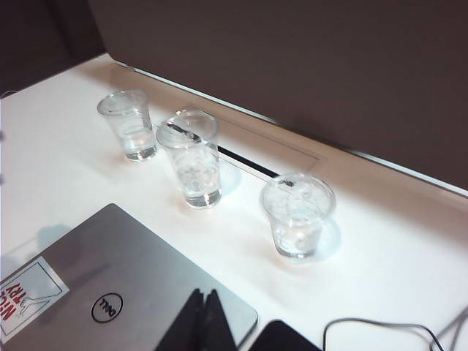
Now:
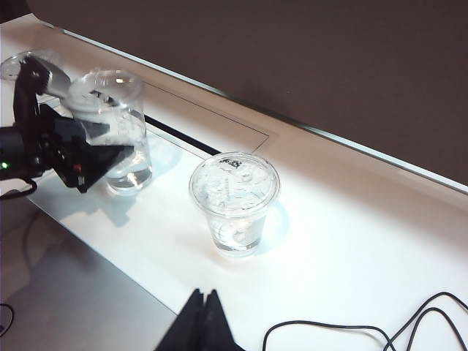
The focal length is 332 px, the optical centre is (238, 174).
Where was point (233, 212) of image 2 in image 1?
[297, 222]
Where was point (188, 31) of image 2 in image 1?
[248, 71]
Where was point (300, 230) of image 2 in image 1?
[351, 242]
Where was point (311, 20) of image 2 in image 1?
[359, 63]
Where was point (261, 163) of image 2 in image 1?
[318, 183]
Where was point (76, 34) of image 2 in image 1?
[145, 72]
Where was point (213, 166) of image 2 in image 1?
[279, 185]
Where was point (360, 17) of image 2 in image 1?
[402, 61]
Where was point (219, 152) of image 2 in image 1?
[276, 173]
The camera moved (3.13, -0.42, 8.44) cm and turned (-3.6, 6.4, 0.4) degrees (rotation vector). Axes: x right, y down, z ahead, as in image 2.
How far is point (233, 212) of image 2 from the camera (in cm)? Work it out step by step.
Match in image 1: (297, 222)
Lens distortion: small
Corrected for the turn = (297, 222) rotated by (3.6, -6.4, -0.4) degrees = (259, 200)
Shift in x = 259 - 233 = 26 px
Pixels from centre = 259 - 238 = 21 px
Depth = (focal length × move right - pixels from centre × move ahead) / shift = (332 × 3.13 - 21 × 8.44) / 26 = (1039.16 - 177.24) / 26 = 861.92 / 26 = 33.2 cm
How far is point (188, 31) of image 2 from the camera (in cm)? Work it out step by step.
Match in image 1: (248, 71)
Lens distortion: small
Corrected for the turn = (248, 71) rotated by (3.6, -6.4, -0.4) degrees = (210, 47)
Shift in x = 210 - 188 = 22 px
Pixels from centre = 210 - 238 = -28 px
Depth = (focal length × move right - pixels from centre × move ahead) / shift = (332 × 3.13 - (-28) × 8.44) / 22 = (1039.16 - (-236.32)) / 22 = 1275.48 / 22 = 58.0 cm
